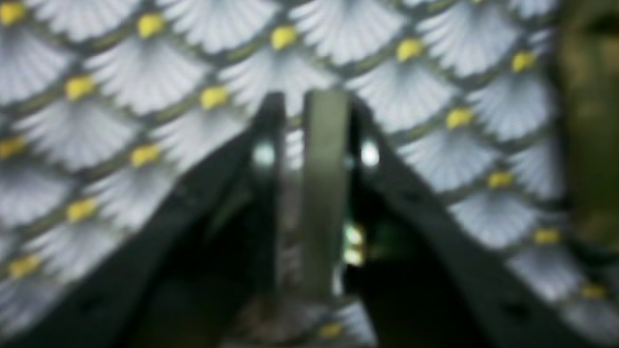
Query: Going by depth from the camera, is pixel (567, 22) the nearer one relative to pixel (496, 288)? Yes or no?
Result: no
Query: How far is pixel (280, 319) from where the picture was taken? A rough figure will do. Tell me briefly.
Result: Close to 165 mm.
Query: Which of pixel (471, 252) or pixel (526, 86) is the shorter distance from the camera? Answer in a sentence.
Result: Pixel (471, 252) is in front.
